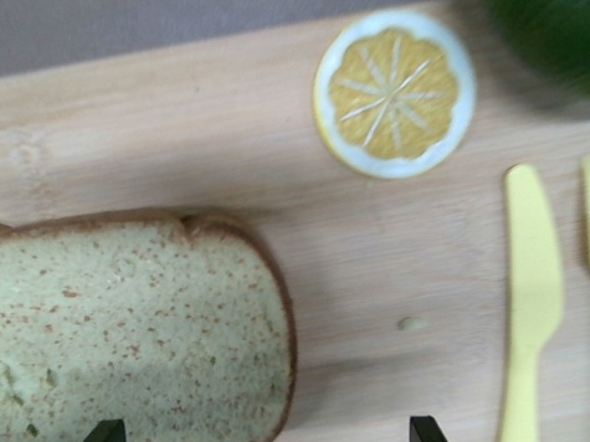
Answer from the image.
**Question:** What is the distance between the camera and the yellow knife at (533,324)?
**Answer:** approximately 7.8 inches

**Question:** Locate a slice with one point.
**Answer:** (88,361)

